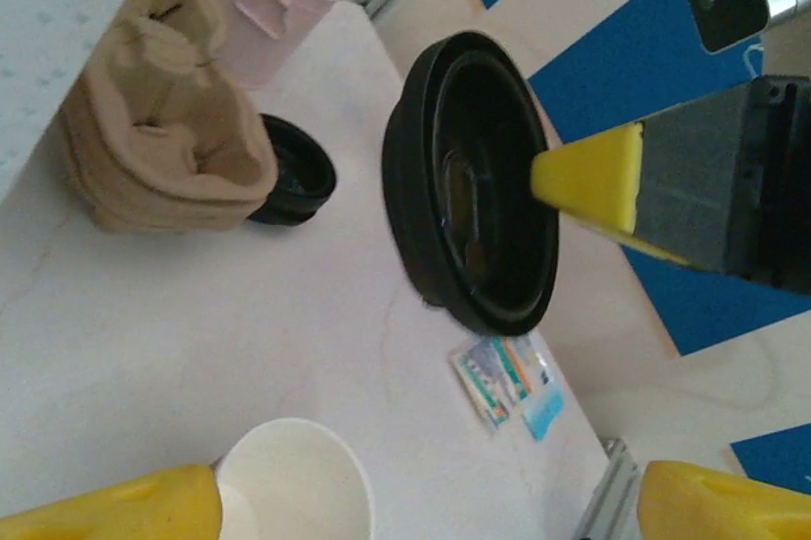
Would the cup need a longer hook than the black lid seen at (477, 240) to pull it in to the camera? Answer in JSON.
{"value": "yes"}
Which has fewer pixel columns between it and the image's right edge: the cup or the black lid? Answer in JSON.
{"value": "the black lid"}
In a swap of the black lid and the cup, is the black lid's trip across the image toward the left or right? Answer in JSON.
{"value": "left"}
First claim: the cup is nearer the camera than the black lid. Second claim: the black lid is nearer the camera than the cup. Which is false, the first claim or the second claim? Answer in JSON.
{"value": "the first claim"}
